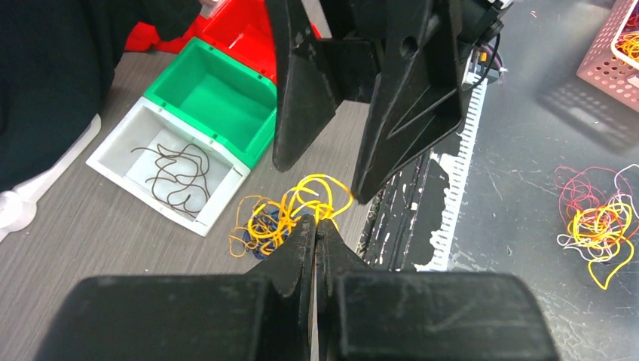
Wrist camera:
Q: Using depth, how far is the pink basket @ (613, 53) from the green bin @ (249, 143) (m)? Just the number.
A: 0.615
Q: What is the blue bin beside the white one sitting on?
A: That bin is green, not blue; it's on the grey wood-look surface.
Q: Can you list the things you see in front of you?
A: I see white, green and red bins, a pink basket, brown cables, tangles of yellow, pink and white cables, some black fabric and black gripper parts.
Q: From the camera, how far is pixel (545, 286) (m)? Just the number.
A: 0.510
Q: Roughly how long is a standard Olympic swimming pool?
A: 50 metres.
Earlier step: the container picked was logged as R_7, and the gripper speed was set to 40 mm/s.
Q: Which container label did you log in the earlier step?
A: The container was logged as R_7.
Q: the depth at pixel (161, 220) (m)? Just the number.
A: 0.498
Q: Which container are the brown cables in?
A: The white bin.
